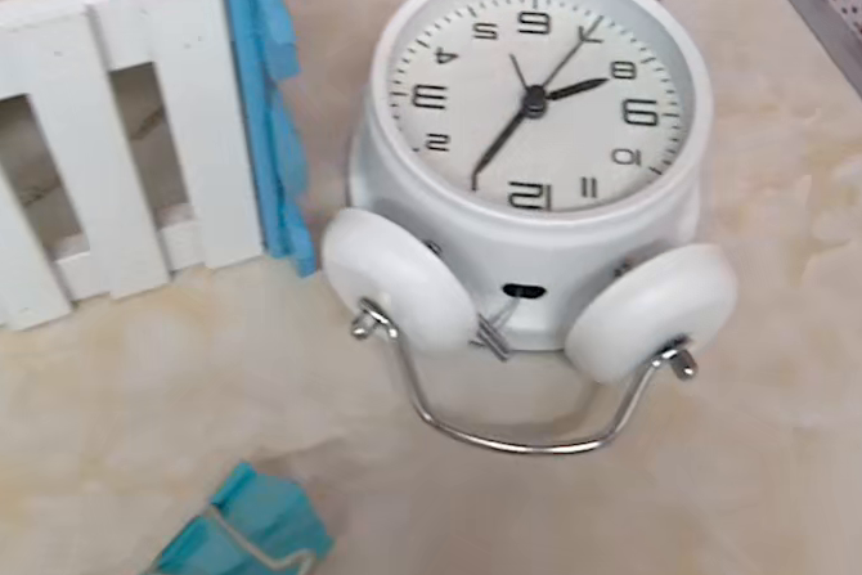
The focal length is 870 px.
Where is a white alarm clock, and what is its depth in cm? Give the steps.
Position in the image: (510, 237)
Edges: (326, 233), (700, 186)
Apparent span = sqrt((700 - 326)^2 + (233 - 186)^2) = 377 px
Real span: about 10.4 cm
Depth = focal length * real span / apparent span = 870 * 10.4 / 377 = 24.0 cm
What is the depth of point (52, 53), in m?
0.204
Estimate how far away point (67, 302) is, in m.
0.268
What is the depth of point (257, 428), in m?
0.253
